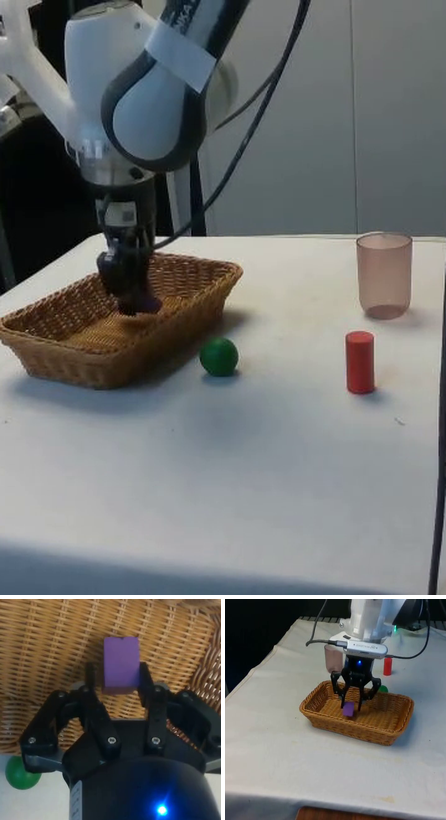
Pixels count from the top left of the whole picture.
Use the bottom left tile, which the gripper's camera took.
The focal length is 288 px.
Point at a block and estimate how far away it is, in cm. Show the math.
Position in the image: (121, 655)
Endpoints: (120, 694), (122, 637)
Apparent size = √((122 − 120)² + (694 − 637)²) = 57 px
Physical size ≈ 4.5 cm
Depth = focal length × physical size ÷ apparent size = 288 × 4.5 ÷ 57 = 22.7 cm
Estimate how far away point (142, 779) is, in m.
0.111
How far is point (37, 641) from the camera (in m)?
0.263
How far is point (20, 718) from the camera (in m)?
0.286
